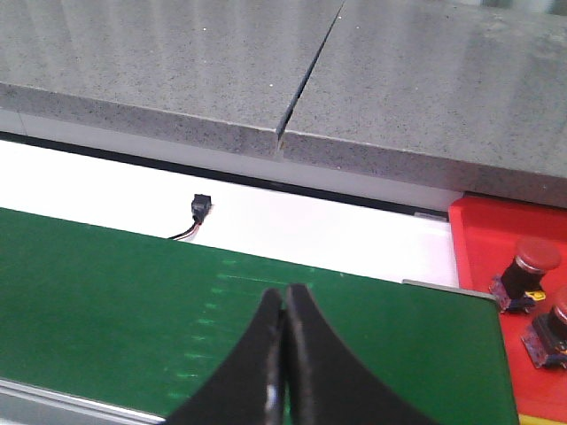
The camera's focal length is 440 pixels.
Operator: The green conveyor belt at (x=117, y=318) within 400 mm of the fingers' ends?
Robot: Yes
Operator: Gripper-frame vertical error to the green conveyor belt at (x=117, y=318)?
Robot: 125 mm down
